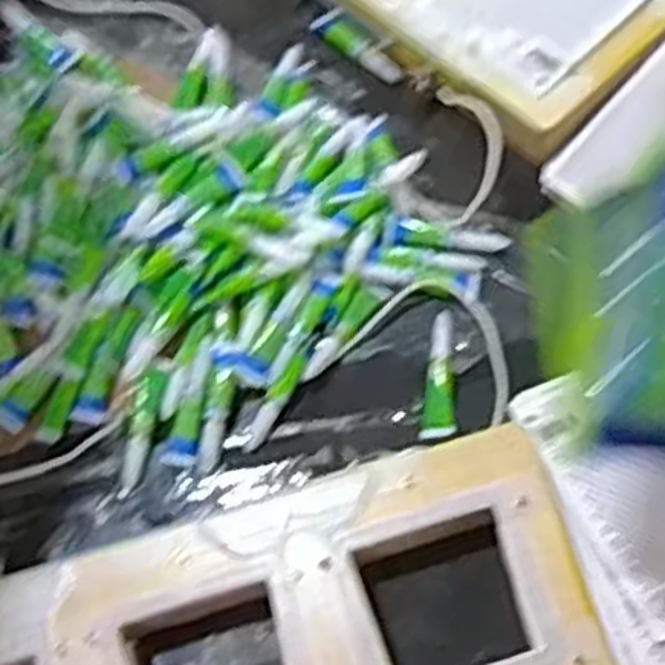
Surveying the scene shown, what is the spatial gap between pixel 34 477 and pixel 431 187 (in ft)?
1.051

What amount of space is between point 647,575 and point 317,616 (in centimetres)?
18.6

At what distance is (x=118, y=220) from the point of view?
69.6 cm

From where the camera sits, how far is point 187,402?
0.651m

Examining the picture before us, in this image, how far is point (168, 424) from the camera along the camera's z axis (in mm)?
649

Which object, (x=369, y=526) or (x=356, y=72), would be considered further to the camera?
(x=356, y=72)

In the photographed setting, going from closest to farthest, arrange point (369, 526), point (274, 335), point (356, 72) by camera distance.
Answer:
point (369, 526)
point (274, 335)
point (356, 72)

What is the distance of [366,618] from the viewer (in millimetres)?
545

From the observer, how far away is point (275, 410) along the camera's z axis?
0.645 metres

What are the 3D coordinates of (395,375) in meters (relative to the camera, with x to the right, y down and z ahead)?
(0.041, 0.028, 0.655)

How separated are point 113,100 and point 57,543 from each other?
30.3cm

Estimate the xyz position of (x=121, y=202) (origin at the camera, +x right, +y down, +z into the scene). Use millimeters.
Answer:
(-134, -81, 702)

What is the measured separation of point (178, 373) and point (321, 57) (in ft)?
0.870

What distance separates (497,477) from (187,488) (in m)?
0.199

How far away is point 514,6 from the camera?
716 millimetres

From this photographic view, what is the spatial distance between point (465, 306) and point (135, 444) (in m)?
0.228

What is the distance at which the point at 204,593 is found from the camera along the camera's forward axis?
57.6 centimetres

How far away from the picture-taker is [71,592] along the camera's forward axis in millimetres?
584

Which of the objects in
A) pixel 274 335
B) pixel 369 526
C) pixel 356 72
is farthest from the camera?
pixel 356 72

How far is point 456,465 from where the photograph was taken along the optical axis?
1.882 ft

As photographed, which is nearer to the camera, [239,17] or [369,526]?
[369,526]

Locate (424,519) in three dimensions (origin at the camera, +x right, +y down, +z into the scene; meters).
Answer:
(0.052, 0.107, 0.566)

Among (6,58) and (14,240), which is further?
(6,58)
